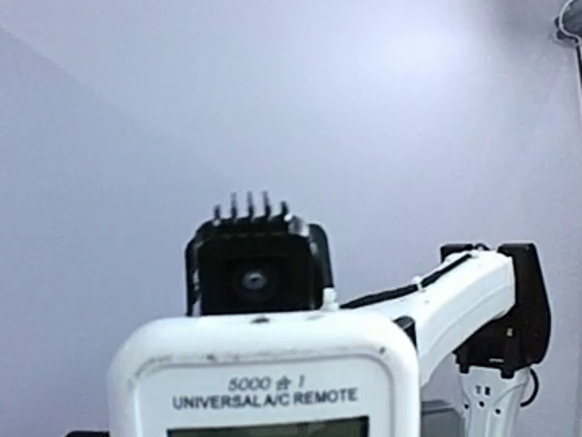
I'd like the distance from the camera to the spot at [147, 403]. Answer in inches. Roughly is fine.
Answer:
3 in.
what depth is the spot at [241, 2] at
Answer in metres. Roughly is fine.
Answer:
0.72 m.
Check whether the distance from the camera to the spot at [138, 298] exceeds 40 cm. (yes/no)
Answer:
Yes.
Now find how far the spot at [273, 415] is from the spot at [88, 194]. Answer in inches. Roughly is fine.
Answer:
28 in.
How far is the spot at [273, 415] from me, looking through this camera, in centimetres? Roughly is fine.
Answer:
8 cm.
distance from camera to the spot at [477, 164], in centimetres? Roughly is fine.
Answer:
71 cm.
